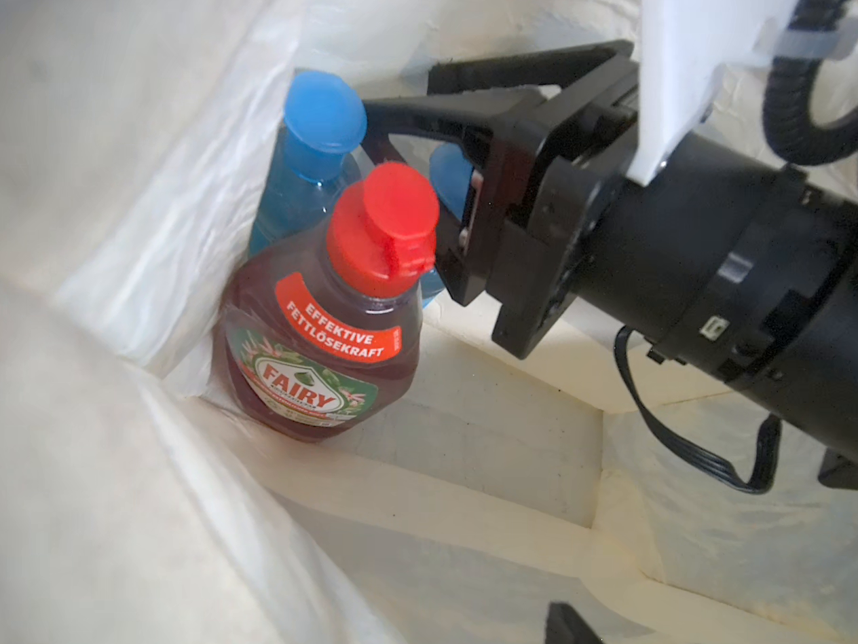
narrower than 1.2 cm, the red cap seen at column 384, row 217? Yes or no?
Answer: No
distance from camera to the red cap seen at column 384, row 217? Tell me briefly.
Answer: 11.3 cm or so.
